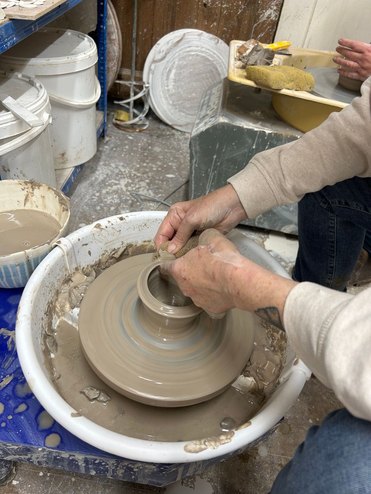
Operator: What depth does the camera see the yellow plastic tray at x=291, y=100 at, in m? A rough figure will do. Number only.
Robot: 1.41
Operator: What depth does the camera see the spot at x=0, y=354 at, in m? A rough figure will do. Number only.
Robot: 1.00
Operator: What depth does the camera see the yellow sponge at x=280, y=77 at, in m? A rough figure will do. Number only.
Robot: 1.29
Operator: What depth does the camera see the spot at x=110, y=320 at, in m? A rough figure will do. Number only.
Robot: 1.00
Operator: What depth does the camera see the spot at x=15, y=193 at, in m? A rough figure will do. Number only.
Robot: 1.23
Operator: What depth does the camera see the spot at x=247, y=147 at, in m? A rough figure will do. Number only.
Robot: 1.44
